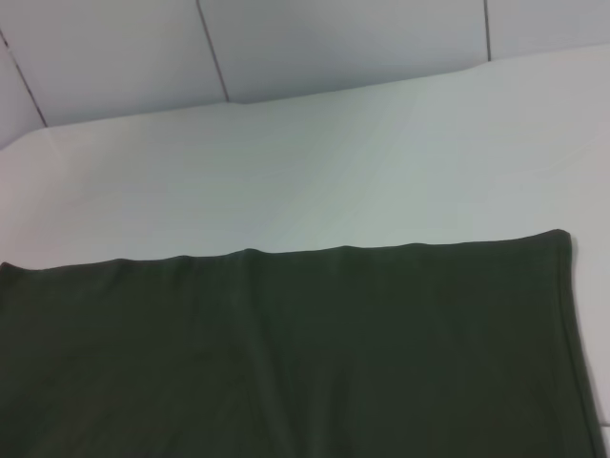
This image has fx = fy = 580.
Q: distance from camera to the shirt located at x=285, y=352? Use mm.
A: 393
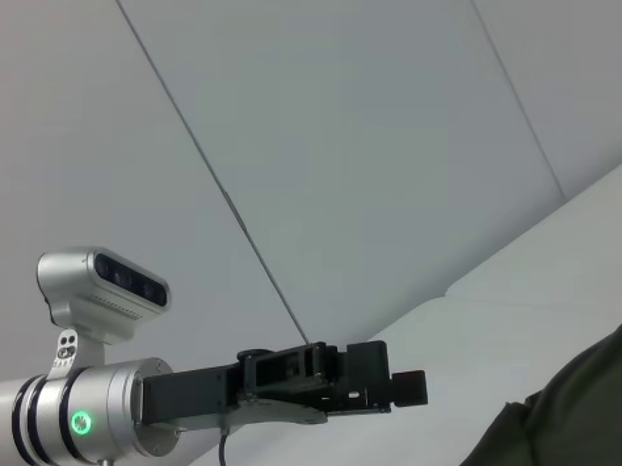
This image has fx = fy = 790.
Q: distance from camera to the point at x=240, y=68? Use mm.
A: 847
